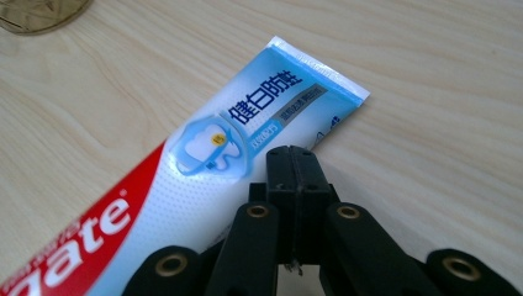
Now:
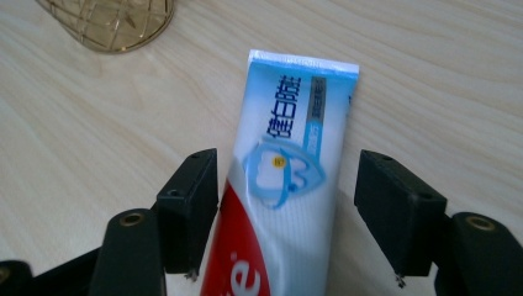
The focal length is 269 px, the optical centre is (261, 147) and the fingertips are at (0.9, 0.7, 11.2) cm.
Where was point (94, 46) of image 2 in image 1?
[10, 27]
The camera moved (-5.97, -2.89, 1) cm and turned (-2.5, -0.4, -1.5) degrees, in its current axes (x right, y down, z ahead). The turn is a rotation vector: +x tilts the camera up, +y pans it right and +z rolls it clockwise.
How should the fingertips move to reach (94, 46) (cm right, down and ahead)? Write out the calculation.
Match in image 1: (10, 27)
Lens distortion: small
Without the rotation = (10, 27) rotated by (2.5, 0.4, 1.5) degrees = (12, 7)
Parallax in x = 12 - 94 = -82 px
Pixels from centre = 12 - 261 = -249 px
Depth = (focal length * move right - pixels from centre * move ahead) / parallax = (269 * (-5.97) - (-249) * 1) / (-82) = (-1605.93 - (-249)) / (-82) = -1356.93 / (-82) = 16.5 cm
Right of the camera = (x - centre x) * depth / focal length = (94 - 261) * 16.5 / 269 = -10.2 cm
Down from the camera = (y - centre y) * depth / focal length = (46 - 147) * 16.5 / 269 = -6.2 cm
From the fingertips = (right, down, depth) - fingertips = (-10.2, -6.2, 16.5) - (0.9, 0.7, 11.2) = (-11.1, -6.9, 5.3) cm
Between the fingers? no
